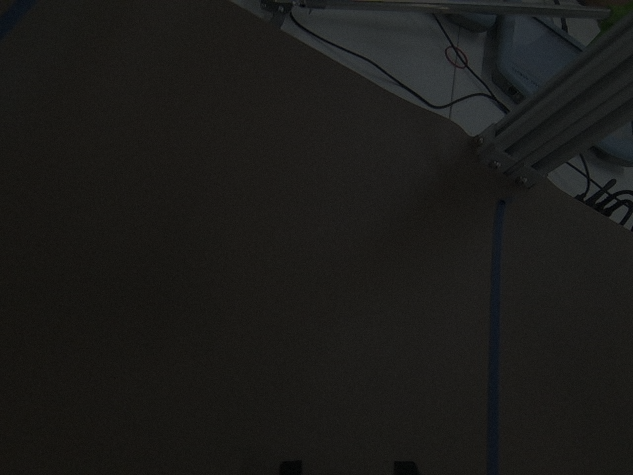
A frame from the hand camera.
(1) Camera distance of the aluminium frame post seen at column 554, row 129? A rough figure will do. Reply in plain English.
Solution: The aluminium frame post seen at column 554, row 129 sits about 38 cm away.
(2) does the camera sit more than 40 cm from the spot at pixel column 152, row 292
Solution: No
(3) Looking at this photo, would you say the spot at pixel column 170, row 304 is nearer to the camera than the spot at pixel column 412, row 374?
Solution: Yes
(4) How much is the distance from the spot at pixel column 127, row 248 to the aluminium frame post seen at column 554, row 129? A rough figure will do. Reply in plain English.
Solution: Around 34 cm, point to point.
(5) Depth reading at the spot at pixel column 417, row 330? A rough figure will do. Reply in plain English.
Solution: Depth: 33 cm.
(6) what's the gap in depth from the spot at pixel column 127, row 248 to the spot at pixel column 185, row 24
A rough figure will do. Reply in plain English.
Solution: 9 cm more distance.
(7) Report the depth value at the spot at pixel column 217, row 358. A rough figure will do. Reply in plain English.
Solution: Roughly 26 cm from the viewpoint.
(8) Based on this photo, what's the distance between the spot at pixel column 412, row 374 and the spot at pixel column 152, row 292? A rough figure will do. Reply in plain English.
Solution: Around 18 cm, point to point.
